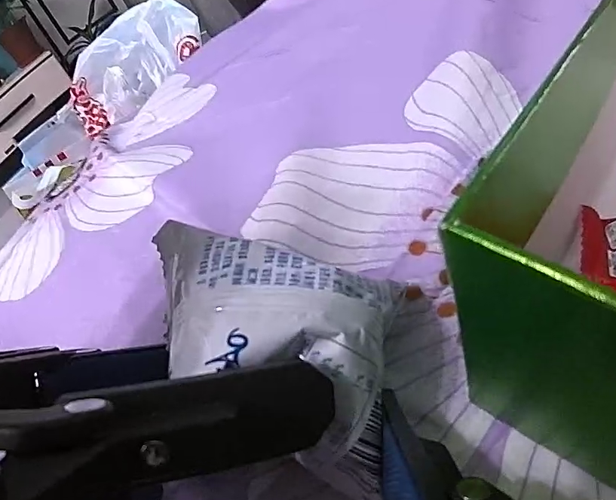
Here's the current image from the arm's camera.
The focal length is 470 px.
the surface at column 10, row 319 observed depth = 0.215 meters
distance from the surface at column 144, row 272 to the surface at column 210, row 459 = 0.146 meters
the surface at column 607, row 491 vs the surface at column 144, row 272 nearer camera = The surface at column 607, row 491
the surface at column 388, row 103 distance from viewpoint = 0.220 meters
farther from camera (the surface at column 210, row 459 vs the surface at column 298, row 475) = The surface at column 298, row 475
the surface at column 300, row 206 distance from viewpoint = 0.188 meters
